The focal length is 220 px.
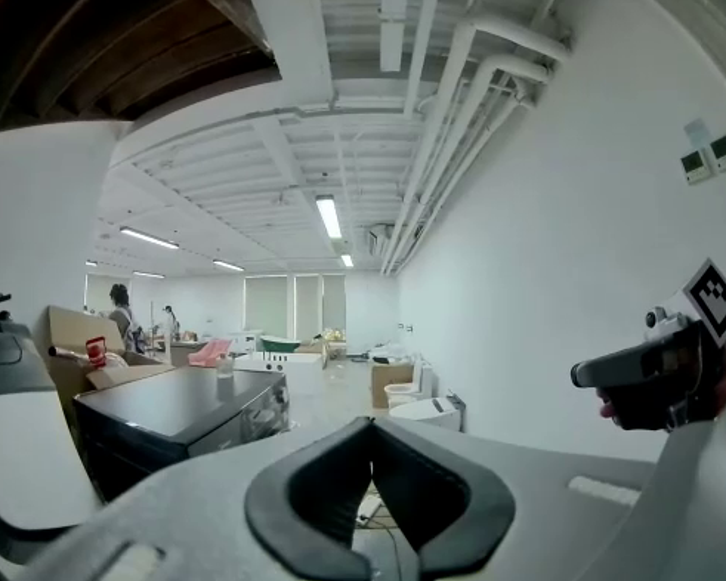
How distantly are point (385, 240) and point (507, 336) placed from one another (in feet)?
9.235

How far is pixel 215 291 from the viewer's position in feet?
17.306

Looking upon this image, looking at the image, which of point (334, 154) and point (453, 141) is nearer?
point (453, 141)

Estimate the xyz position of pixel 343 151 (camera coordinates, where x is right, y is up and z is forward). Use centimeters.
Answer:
(-18.9, 135.3, 200.4)

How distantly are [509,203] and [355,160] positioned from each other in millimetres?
1539

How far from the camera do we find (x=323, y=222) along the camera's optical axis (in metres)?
3.344

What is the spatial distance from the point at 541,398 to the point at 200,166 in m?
3.513

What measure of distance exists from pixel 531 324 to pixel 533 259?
382 millimetres

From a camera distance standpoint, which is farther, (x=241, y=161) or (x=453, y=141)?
(x=241, y=161)

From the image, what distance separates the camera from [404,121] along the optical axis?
5.278ft

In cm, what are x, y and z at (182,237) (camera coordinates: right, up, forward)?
(-362.7, 113.2, 379.9)

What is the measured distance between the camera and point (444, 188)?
80.50 inches

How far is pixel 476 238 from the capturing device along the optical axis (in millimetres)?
1805

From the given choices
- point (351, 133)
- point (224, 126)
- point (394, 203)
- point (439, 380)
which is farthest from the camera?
point (394, 203)

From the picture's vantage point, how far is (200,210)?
287.4cm

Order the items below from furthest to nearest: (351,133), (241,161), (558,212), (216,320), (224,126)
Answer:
(216,320) → (241,161) → (351,133) → (224,126) → (558,212)

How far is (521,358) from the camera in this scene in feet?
3.859

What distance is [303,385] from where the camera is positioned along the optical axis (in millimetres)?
3608

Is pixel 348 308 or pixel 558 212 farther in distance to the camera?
pixel 348 308

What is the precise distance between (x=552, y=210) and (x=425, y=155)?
3.229 ft

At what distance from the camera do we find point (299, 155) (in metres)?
2.058

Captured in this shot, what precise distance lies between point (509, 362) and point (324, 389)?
3.264m

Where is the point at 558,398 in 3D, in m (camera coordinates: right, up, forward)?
(0.988, -0.529, 0.828)
